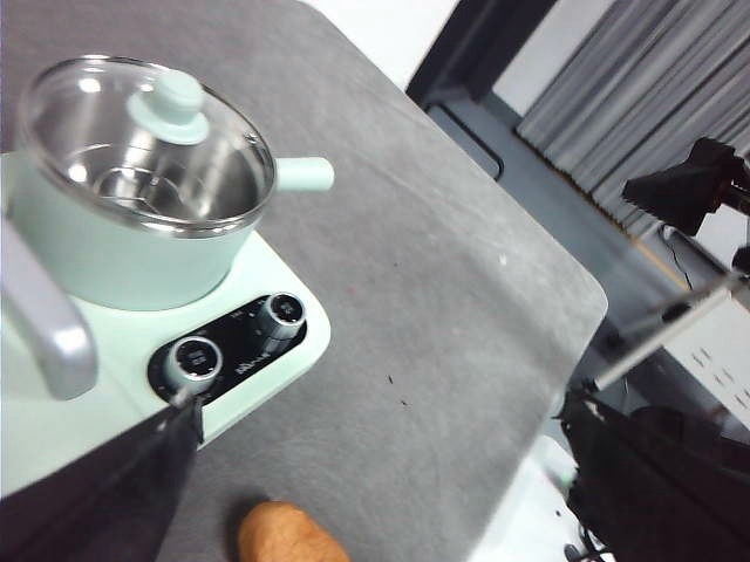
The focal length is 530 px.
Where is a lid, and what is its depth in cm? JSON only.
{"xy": [125, 134], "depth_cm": 34.7}
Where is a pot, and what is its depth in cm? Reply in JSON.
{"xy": [144, 178], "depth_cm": 35.1}
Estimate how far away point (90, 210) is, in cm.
29.8
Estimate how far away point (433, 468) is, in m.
0.48
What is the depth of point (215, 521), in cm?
36.4
